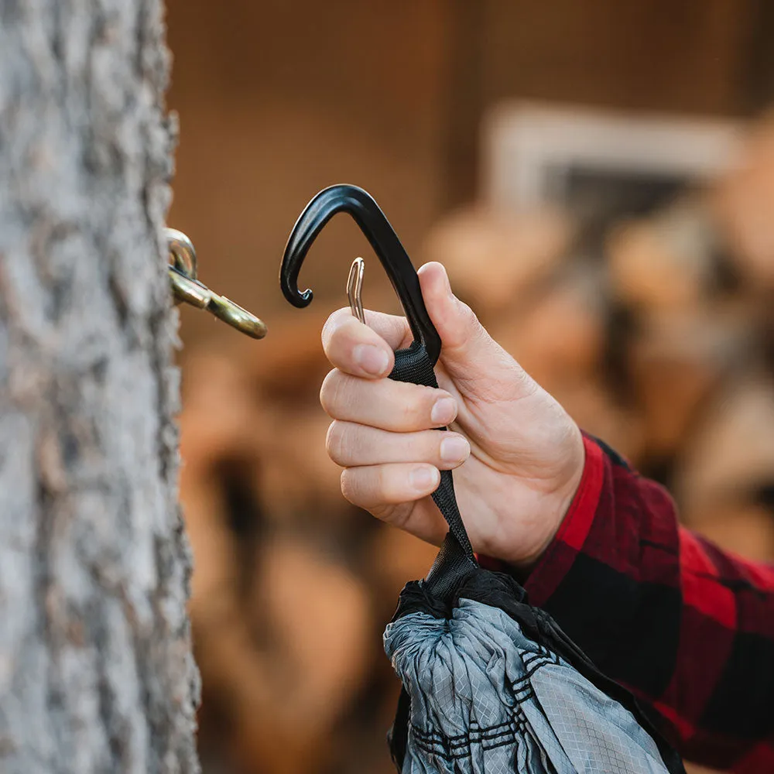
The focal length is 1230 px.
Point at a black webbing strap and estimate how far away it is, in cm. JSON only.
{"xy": [445, 492], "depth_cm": 50.7}
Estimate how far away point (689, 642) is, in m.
0.602
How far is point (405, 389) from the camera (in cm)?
50.2
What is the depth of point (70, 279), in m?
0.373
